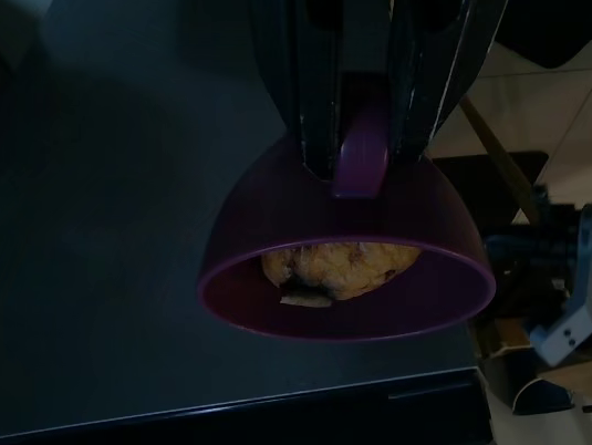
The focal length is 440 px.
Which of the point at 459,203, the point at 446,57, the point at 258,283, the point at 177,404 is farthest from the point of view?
the point at 177,404

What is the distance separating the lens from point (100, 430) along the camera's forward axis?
0.379m

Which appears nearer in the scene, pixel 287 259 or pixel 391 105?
pixel 391 105

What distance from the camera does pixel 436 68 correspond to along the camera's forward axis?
0.070 m

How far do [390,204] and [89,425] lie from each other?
39.7cm

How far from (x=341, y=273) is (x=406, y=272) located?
0.037m

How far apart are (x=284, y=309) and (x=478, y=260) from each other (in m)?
0.090

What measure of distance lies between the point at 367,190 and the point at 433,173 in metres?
0.028

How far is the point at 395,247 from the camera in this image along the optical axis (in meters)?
0.144

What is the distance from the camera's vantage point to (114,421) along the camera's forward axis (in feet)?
1.245

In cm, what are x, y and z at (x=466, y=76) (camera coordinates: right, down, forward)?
(2.9, -2.5, 7.2)

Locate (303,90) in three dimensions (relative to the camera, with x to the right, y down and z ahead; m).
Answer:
(0.001, -0.022, 0.073)

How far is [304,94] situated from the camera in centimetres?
7.4

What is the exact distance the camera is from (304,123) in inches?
3.09

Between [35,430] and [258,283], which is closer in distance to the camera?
[258,283]

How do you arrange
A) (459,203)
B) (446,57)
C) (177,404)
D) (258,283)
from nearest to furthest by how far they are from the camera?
(446,57), (459,203), (258,283), (177,404)

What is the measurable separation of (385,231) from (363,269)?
65mm

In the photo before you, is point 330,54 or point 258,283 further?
point 258,283

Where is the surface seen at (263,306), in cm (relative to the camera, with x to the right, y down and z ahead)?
(-1.2, 3.2, 16.9)

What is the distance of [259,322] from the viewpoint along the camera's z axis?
0.166 m

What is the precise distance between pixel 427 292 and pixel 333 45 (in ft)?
0.397

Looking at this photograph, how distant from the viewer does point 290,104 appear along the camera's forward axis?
0.077 meters

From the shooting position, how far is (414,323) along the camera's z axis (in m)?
0.166
